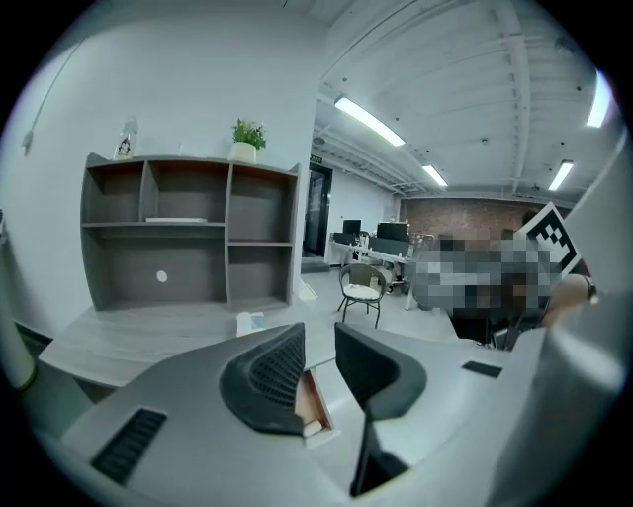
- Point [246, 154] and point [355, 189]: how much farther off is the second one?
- 309.5 cm
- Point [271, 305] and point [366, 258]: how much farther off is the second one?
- 202.1 cm
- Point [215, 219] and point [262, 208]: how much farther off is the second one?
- 8.6 cm
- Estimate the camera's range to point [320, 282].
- 271.1 cm
